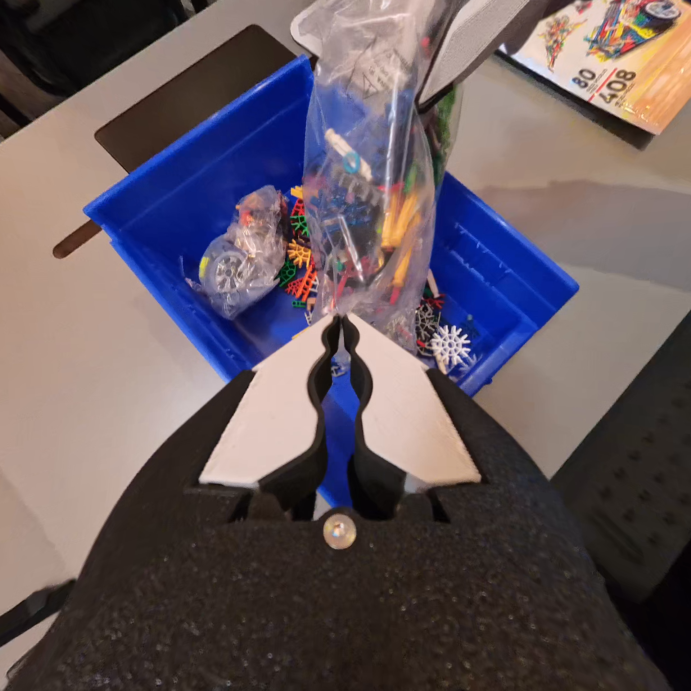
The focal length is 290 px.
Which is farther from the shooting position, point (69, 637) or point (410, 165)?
point (410, 165)

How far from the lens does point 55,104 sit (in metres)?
1.56

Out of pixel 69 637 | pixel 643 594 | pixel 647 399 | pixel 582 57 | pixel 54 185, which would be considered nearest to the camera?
pixel 69 637

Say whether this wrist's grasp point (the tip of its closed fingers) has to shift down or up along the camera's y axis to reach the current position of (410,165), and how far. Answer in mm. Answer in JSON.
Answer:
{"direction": "up", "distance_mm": 65}

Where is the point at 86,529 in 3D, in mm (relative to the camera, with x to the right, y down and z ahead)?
(-228, 162, 255)

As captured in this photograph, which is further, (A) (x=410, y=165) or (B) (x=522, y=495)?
(A) (x=410, y=165)

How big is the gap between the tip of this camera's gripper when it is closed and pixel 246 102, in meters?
0.21

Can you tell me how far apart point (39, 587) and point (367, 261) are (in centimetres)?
38.0

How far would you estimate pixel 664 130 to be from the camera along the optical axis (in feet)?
1.12

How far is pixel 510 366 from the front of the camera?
0.28 m

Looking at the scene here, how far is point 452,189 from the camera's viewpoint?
0.21 meters

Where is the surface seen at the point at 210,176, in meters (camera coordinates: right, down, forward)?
(-0.117, -0.146, 0.251)

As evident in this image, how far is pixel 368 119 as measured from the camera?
125mm

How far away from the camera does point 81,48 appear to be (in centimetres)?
88.9

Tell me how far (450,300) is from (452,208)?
0.315 ft

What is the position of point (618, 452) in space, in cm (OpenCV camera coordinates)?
(23.7, 9.3, 25.1)

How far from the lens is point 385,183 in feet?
0.42

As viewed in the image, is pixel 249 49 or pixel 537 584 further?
pixel 249 49

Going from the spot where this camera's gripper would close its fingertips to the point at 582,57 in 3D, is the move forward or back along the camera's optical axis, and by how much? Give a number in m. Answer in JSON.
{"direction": "forward", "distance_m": 0.201}

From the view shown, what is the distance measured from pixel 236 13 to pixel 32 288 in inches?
16.86

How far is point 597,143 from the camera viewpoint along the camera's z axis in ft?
1.11

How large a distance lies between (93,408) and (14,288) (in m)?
0.16

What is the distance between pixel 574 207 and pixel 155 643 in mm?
441

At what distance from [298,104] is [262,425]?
0.30 m

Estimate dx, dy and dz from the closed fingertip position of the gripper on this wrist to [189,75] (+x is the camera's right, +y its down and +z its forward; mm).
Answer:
(-195, -322, 210)

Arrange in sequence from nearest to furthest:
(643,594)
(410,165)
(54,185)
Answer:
(410,165)
(643,594)
(54,185)

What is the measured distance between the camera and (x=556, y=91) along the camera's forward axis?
1.159ft
